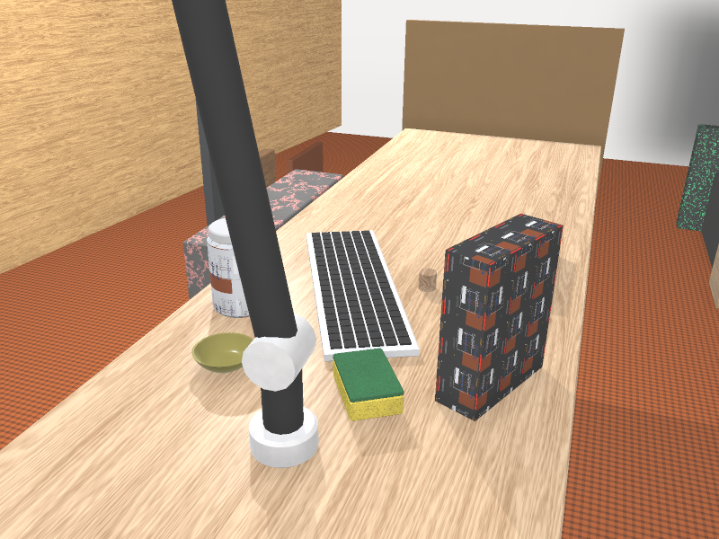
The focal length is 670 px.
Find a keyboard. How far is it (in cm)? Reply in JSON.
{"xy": [357, 296], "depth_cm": 104.1}
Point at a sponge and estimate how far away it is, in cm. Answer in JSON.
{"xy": [368, 384], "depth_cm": 80.0}
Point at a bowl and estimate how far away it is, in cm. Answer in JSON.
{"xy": [221, 351], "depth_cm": 91.5}
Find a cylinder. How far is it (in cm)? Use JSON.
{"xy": [427, 279], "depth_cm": 108.7}
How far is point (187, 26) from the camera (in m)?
0.557
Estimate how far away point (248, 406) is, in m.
0.814
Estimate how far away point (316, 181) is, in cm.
240.3
